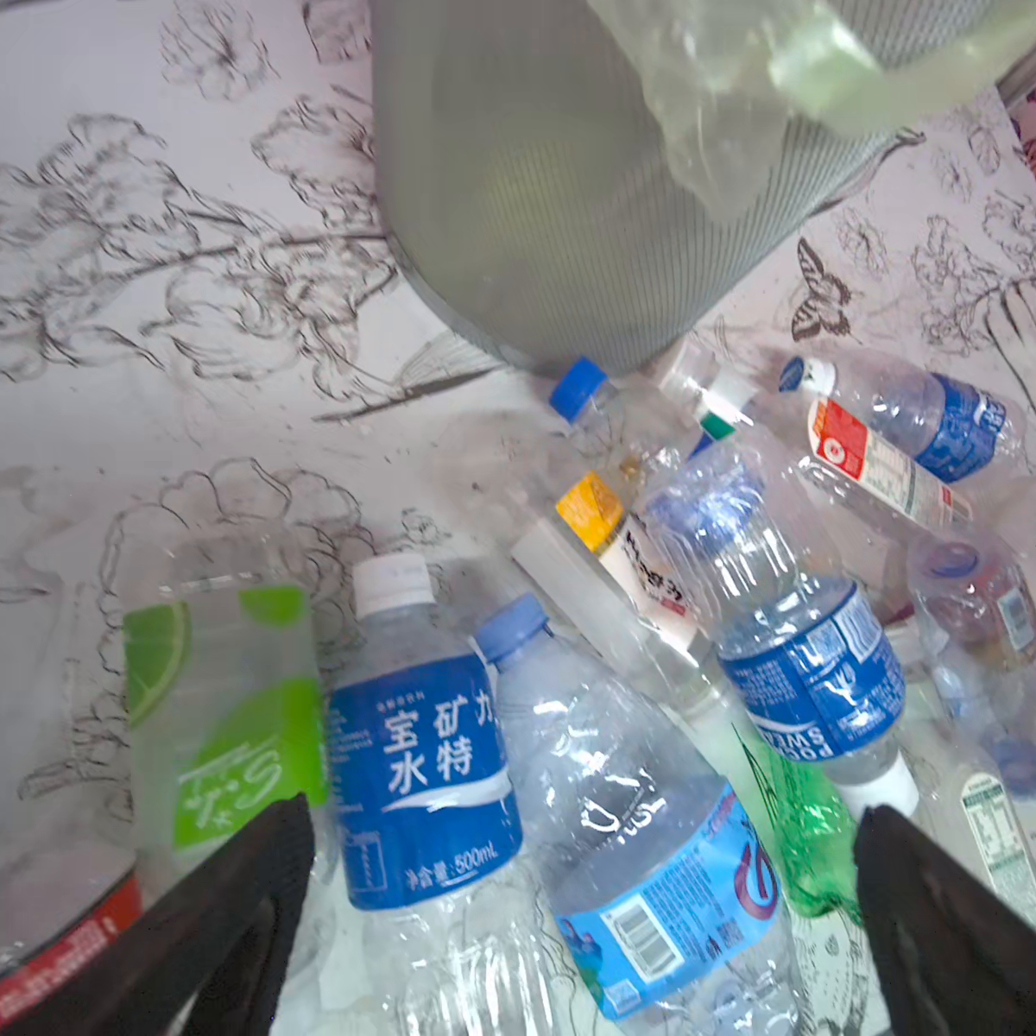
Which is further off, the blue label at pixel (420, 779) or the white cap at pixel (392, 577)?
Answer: That would be the white cap.
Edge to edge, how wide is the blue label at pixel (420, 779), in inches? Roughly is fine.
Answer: Approximately 2 in.
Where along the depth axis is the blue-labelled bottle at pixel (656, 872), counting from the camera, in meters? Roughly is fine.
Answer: It's about 0.23 m away.
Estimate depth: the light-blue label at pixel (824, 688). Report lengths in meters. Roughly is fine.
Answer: It's 0.22 m away.
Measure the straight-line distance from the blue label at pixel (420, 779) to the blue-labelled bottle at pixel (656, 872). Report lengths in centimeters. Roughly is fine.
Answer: Somewhere around 10 cm.
